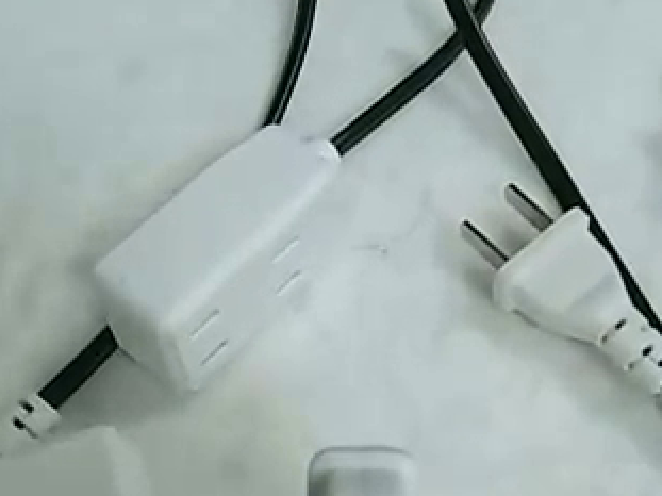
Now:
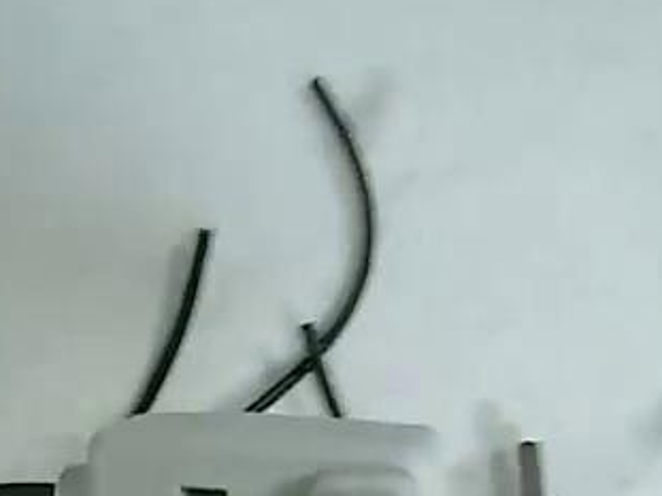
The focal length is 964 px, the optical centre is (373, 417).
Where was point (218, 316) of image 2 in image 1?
[343, 17]
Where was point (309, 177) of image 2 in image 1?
out of view
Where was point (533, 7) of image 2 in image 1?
out of view
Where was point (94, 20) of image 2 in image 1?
out of view
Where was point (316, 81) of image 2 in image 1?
out of view
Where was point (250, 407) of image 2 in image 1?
[394, 99]
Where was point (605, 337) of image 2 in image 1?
out of view
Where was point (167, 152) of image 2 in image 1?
out of view
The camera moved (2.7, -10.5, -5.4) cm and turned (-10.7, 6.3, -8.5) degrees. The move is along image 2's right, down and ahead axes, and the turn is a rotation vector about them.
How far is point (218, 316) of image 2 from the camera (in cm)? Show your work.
Match in image 1: (343, 17)
Lens distortion: small
Without the rotation = (343, 17) rotated by (10.7, -6.3, 8.5) degrees = (308, -226)
Disparity in y = -226 - 316 = -542 px
Pixels from centre = -226 - 417 = -643 px
Depth = (focal length * move down - pixels from centre * move ahead) / disparity = (964 * (-10.5) - (-643) * (-5.4)) / (-542) = (-10122 - 3472.2) / (-542) = -13594.2 / (-542) = 25.1 cm
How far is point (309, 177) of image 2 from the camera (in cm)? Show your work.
Match in image 1: out of view, so can't triangulate
Depth by eye: about 25.9 cm
